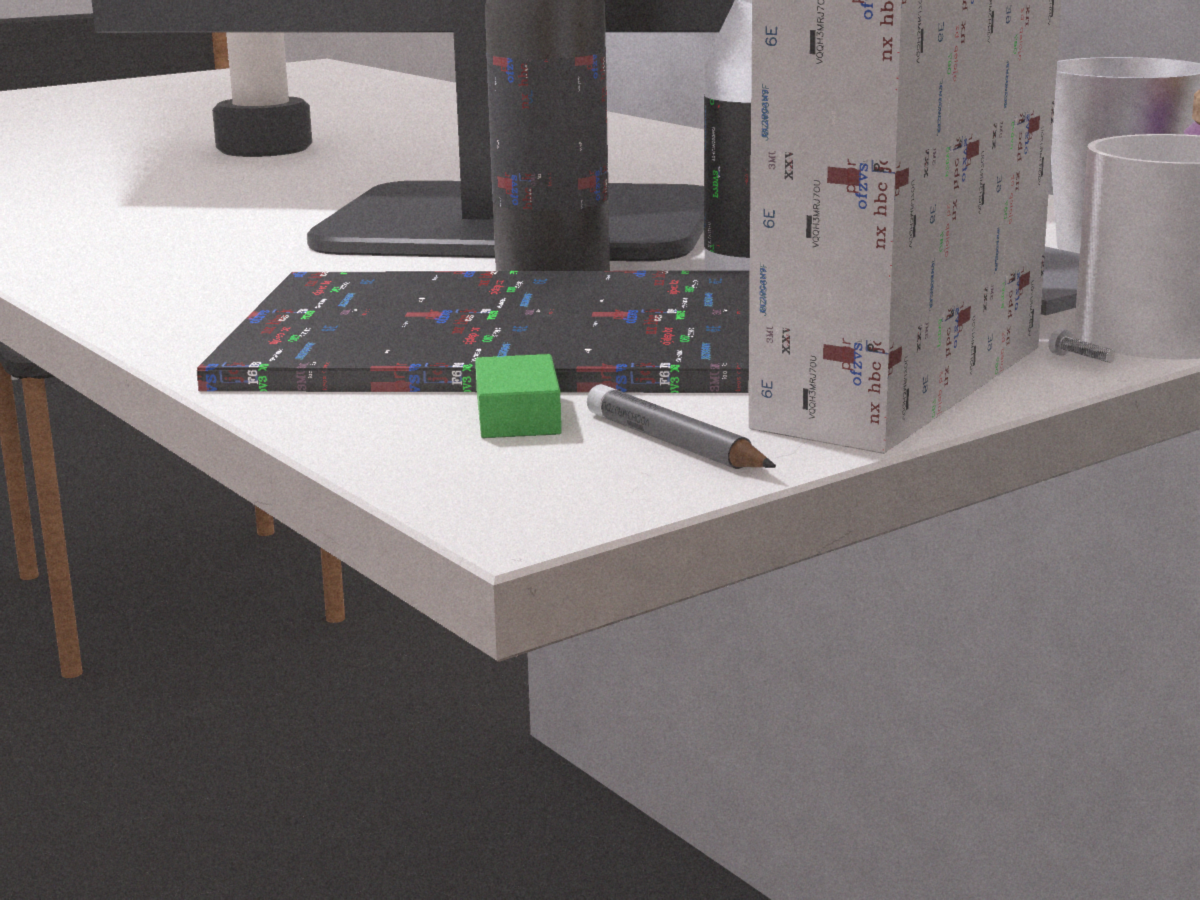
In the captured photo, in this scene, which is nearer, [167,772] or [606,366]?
[606,366]

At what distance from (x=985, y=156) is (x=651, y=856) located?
141.7 centimetres

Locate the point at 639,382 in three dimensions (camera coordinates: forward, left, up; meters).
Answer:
(0.727, -0.016, 0.028)

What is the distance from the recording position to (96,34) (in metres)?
2.57

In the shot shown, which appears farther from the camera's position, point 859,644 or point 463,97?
point 859,644

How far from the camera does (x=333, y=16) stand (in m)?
1.01

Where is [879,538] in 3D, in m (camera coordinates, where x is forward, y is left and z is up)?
(1.631, -0.259, -0.082)

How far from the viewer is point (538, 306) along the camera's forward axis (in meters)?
0.82

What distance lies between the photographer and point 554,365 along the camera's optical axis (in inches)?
28.83

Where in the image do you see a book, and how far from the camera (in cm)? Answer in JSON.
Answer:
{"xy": [490, 320], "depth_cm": 80.1}

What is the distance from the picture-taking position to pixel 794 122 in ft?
2.07

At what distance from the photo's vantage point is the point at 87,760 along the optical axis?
2.21 meters

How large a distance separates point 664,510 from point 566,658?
5.094ft

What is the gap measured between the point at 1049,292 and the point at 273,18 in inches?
18.70

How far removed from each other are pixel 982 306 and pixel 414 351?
23.9 cm

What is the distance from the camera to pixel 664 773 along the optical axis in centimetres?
201.4

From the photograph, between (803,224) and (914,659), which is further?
(914,659)

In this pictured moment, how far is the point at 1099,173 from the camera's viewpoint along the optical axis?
0.76 meters

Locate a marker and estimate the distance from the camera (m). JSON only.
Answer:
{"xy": [676, 428], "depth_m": 0.657}
